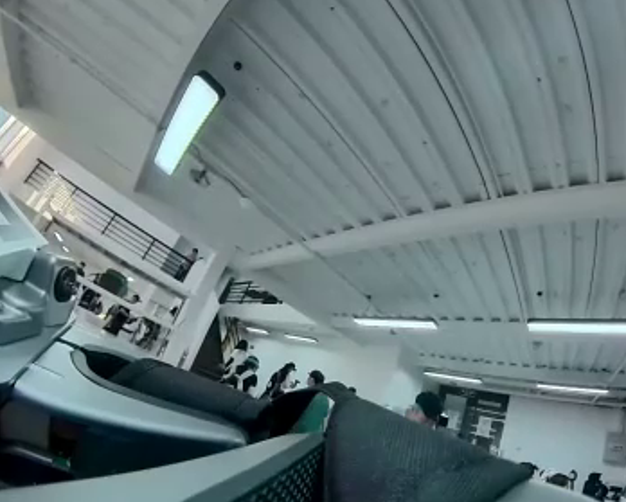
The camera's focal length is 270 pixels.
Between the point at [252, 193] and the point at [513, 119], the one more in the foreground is the point at [513, 119].
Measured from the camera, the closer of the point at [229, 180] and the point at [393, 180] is the point at [393, 180].
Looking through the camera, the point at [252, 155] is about 2.39 m away.
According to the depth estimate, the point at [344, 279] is 3.74 m from the camera.
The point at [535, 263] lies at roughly 2.02 m from the camera.
